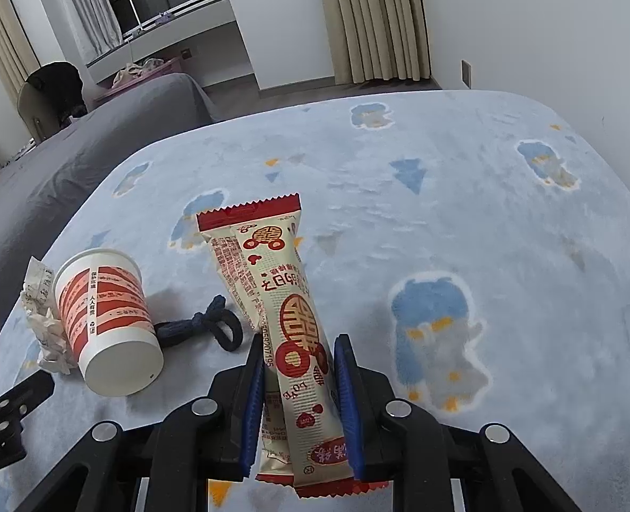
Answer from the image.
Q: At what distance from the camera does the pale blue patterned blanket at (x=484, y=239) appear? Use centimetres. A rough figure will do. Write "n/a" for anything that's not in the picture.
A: 21cm
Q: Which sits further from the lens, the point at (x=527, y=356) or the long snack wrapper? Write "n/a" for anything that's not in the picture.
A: the point at (x=527, y=356)
